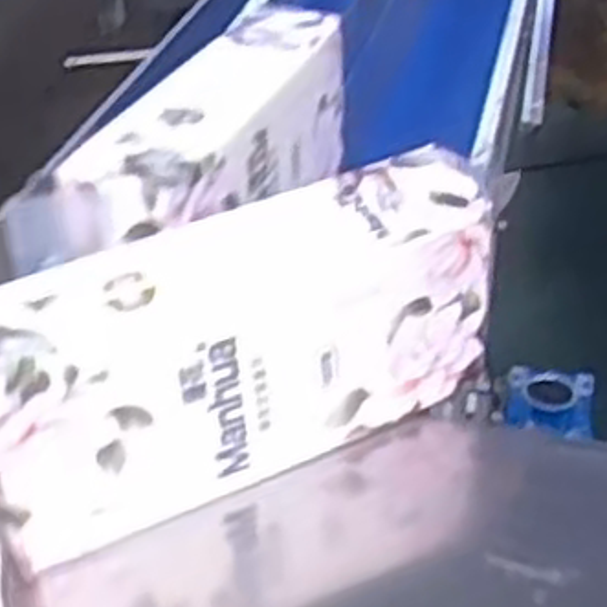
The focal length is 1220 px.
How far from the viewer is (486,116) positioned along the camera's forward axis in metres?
1.239

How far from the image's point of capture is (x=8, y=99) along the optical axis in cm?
150.2

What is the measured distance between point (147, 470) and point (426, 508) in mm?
240

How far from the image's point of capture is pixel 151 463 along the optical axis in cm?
76.4

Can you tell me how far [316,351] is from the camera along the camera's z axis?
30.41 inches

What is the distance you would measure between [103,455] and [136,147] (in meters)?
0.208

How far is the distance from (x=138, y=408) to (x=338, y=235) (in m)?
0.159

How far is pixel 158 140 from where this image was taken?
2.729ft

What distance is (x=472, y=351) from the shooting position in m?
0.831

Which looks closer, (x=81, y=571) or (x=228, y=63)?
(x=81, y=571)

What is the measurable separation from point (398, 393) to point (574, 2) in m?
1.715

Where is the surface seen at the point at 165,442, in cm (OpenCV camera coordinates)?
(-8.2, 8.4, 76.0)

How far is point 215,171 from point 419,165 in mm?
141

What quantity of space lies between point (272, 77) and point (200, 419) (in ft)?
0.978

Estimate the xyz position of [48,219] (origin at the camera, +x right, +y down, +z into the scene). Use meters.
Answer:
(-0.162, -0.055, 0.796)

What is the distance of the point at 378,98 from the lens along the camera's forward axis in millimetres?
1222

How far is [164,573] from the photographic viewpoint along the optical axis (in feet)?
2.721

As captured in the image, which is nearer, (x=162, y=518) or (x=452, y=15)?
(x=162, y=518)

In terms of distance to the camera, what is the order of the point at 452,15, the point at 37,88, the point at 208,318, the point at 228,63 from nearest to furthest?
the point at 208,318, the point at 228,63, the point at 452,15, the point at 37,88

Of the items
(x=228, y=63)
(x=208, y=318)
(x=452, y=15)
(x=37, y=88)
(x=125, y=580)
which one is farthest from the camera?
(x=37, y=88)

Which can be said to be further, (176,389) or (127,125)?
(127,125)

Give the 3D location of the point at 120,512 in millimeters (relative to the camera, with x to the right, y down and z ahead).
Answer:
(-111, 127, 778)

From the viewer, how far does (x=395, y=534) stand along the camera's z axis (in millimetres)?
910
